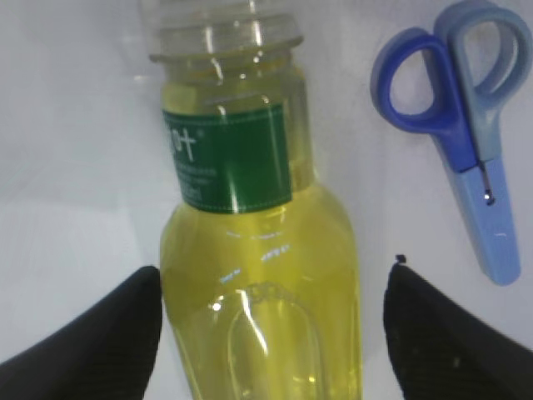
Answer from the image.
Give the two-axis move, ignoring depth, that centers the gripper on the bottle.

0.2 in to the left, 0.6 in up

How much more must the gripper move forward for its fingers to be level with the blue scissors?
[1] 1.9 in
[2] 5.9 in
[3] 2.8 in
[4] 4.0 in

[1] 1.9 in

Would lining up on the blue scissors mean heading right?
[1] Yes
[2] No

[1] Yes

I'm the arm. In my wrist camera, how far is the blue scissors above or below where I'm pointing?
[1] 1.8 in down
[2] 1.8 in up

[2] 1.8 in up

